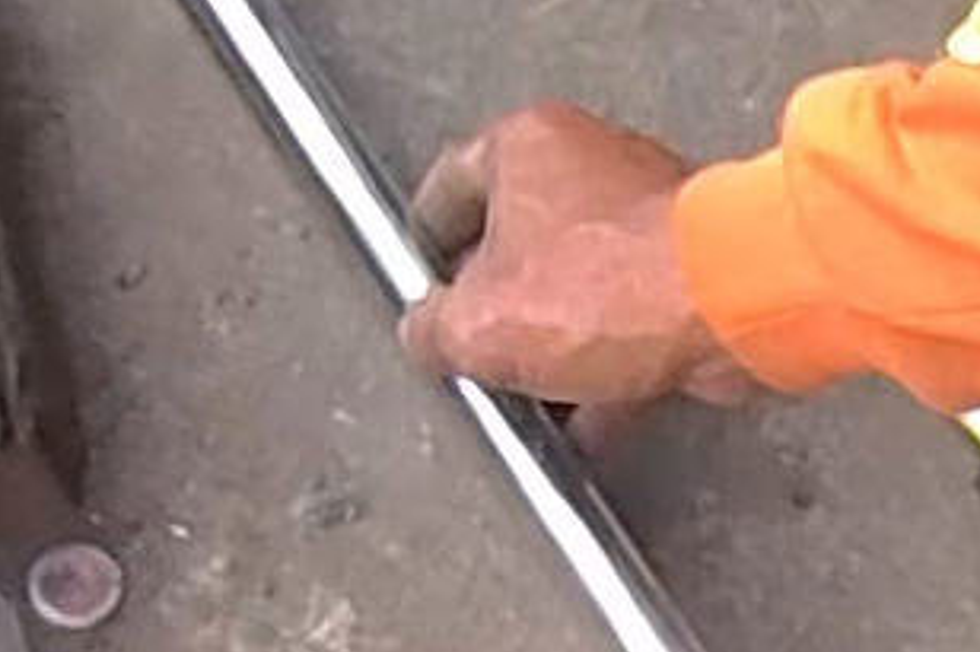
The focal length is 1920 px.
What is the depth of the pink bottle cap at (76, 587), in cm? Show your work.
Edges: (25, 587), (126, 587)
Physical span ≈ 2.9 cm
Span in pixels = 126 − 25 = 101 px
Distance = focal length × physical span ÷ span in pixels = 1920 × 2.9 ÷ 101 = 55.1 cm
